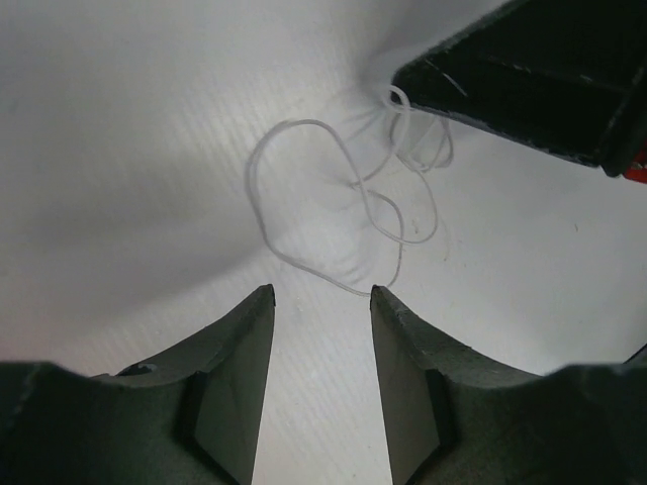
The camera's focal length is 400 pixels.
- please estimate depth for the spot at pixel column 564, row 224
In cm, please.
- Relative to the camera, the spot at pixel column 564, row 224 sits at a depth of 27.4 centimeters.
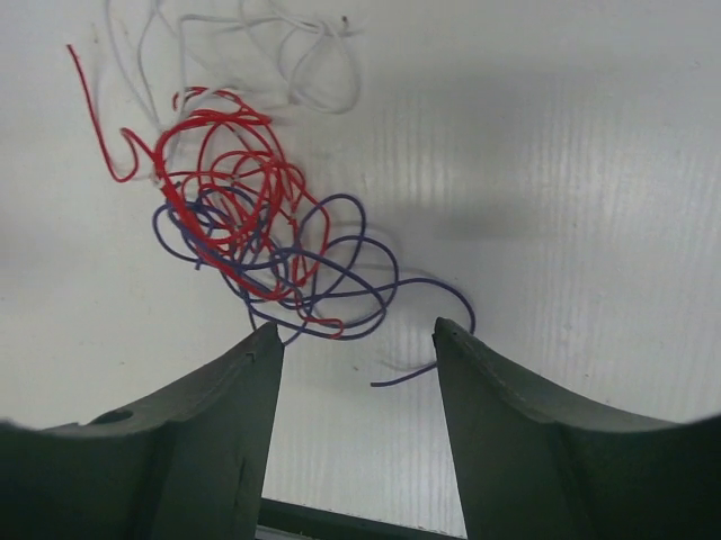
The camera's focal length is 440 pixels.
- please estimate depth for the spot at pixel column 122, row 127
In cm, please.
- Relative to the camera, the spot at pixel column 122, row 127 sits at a depth of 20.7 centimeters.
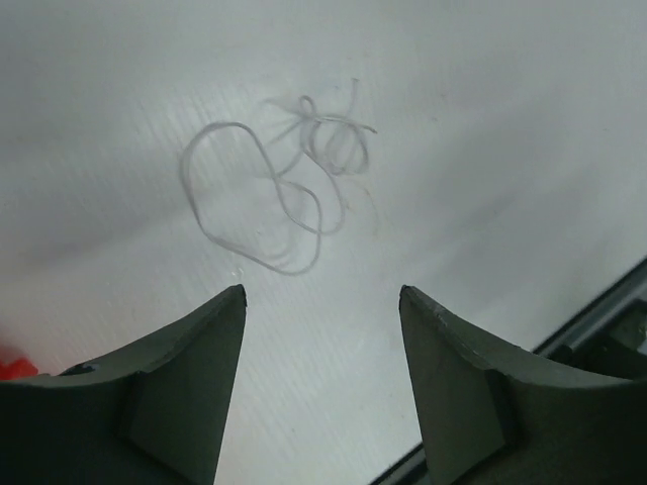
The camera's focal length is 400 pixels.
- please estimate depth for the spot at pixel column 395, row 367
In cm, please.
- Relative to the camera, the spot at pixel column 395, row 367 sits at a depth of 31.0 centimeters.
